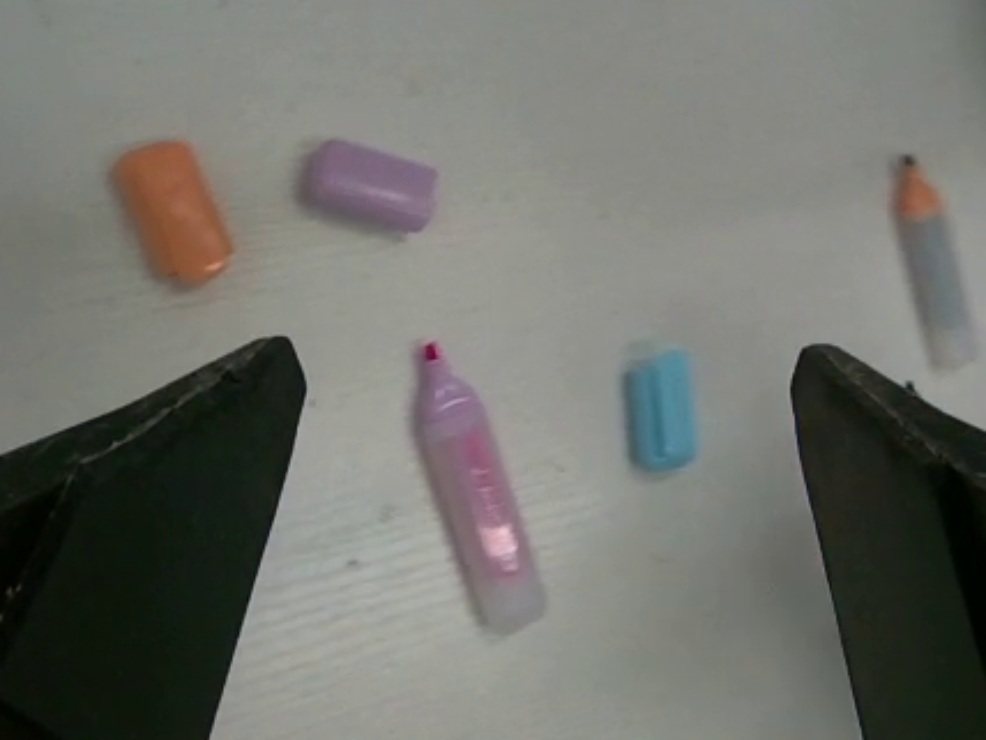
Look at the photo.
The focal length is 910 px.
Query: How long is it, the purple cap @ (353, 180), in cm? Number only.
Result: 4.3
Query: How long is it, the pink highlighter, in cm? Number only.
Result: 10.3
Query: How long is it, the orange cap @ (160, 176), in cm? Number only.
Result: 4.4
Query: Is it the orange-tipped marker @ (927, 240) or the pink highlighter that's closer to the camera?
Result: pink highlighter
